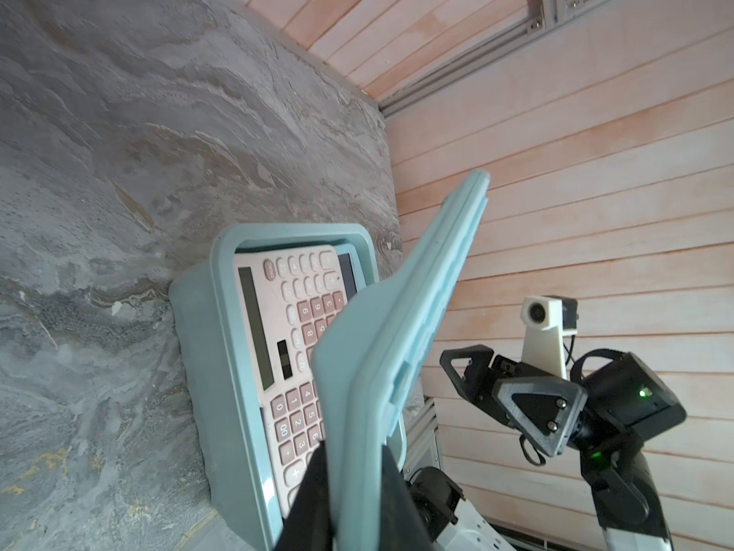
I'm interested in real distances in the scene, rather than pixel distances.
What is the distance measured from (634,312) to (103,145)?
0.84 metres

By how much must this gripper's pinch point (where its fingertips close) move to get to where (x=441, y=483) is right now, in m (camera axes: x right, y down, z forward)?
(0.123, 0.260, 0.403)

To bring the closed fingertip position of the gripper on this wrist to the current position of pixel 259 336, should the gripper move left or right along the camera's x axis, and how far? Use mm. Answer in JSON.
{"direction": "left", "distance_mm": 84}

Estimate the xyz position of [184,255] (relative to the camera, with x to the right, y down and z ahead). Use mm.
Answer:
(-203, -21, 331)

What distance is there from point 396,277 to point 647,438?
39.7 cm

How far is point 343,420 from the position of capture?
7.4 centimetres

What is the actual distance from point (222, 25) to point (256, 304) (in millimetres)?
385

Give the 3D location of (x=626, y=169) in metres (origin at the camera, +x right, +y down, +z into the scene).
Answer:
(0.474, -0.181, 0.597)

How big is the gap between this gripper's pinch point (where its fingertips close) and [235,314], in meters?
0.15

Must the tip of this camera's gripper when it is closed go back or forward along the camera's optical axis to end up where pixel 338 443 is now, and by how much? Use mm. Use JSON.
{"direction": "back", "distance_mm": 22}

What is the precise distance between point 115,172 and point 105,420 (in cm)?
21.5

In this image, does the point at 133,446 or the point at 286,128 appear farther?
the point at 286,128

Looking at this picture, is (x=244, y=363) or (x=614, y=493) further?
(x=614, y=493)

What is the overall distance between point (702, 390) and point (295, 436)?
715 mm

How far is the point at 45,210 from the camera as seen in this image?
0.24 metres

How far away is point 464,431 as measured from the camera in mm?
774

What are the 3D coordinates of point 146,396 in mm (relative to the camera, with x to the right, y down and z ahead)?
(-214, 109, 284)

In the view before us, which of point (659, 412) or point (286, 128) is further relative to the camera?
point (286, 128)

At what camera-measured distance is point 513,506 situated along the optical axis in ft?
2.38

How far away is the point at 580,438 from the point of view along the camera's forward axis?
0.35 m

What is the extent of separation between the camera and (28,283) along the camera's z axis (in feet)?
0.75

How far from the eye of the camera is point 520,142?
0.68m

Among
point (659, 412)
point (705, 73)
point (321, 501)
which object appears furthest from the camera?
point (705, 73)

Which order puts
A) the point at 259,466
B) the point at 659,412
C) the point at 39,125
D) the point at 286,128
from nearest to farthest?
the point at 259,466 < the point at 39,125 < the point at 659,412 < the point at 286,128

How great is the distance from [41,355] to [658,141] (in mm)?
882

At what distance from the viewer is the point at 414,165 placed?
79.8 cm

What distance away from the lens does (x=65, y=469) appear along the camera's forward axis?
0.23 m
